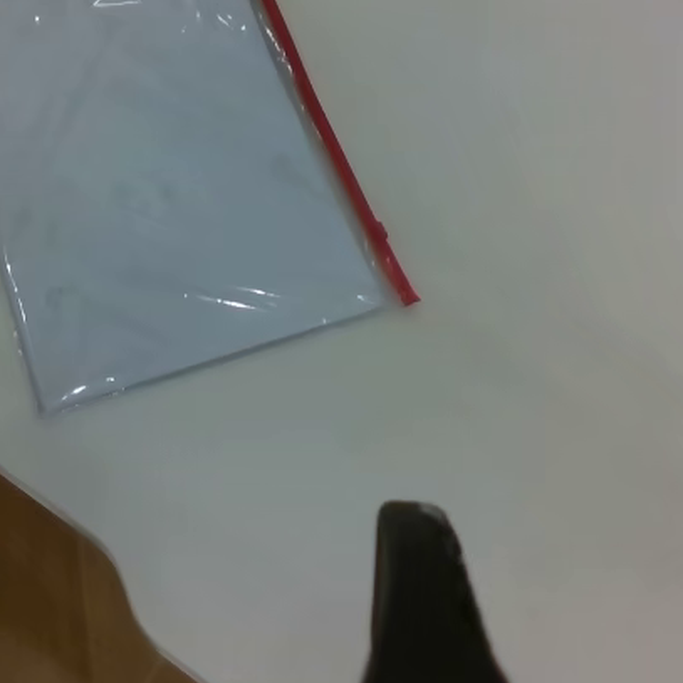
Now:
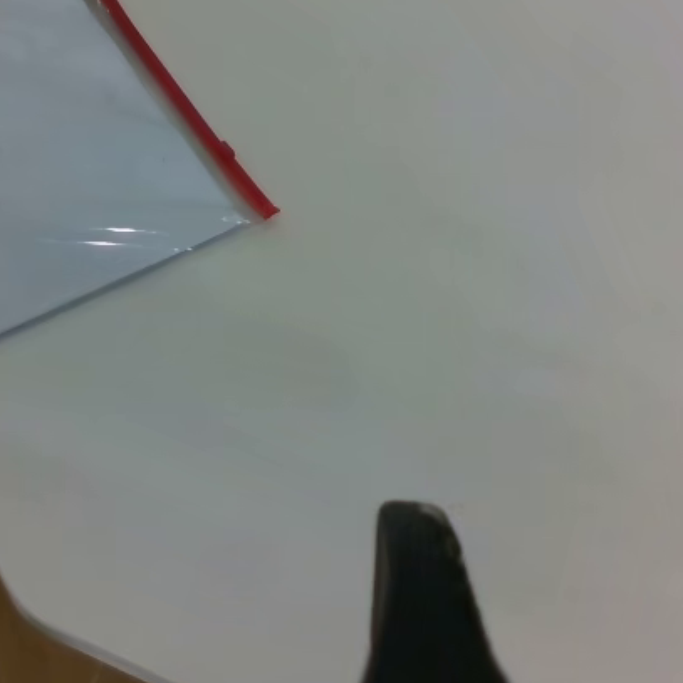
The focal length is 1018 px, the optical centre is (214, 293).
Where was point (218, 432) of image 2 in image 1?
[332, 500]
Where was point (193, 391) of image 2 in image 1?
[315, 459]
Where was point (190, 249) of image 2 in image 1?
[332, 323]
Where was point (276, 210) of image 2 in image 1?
[416, 299]
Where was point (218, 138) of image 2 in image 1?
[375, 218]
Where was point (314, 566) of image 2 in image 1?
hidden
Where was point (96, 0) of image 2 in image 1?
[283, 65]
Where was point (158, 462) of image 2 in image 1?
[275, 519]
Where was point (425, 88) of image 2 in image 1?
[581, 192]
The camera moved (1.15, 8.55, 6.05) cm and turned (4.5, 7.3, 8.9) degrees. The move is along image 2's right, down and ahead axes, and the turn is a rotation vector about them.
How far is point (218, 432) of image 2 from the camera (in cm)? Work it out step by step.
Same point in image 1: (332, 500)
Lens distortion: small
Corrected for the turn = (332, 500) rotated by (-4.5, -7.3, -8.9) degrees = (240, 571)
Disparity in y = 571 - 432 = 139 px
Pixels from centre = 571 - 293 = 278 px
Depth = (focal length × move down - pixels from centre × move ahead) / disparity = (1018 × 8.55 - 278 × 6.05) / 139 = (8703.9 - 1681.9) / 139 = 7022 / 139 = 50.5 cm
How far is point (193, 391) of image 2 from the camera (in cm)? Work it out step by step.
Same point in image 1: (315, 459)
Lens distortion: small
Corrected for the turn = (315, 459) rotated by (-4.5, -7.3, -8.9) degrees = (217, 533)
Disparity in y = 533 - 391 = 142 px
Pixels from centre = 533 - 293 = 240 px
Depth = (focal length × move down - pixels from centre × move ahead) / disparity = (1018 × 8.55 - 240 × 6.05) / 142 = (8703.9 - 1452) / 142 = 7251.9 / 142 = 51.1 cm
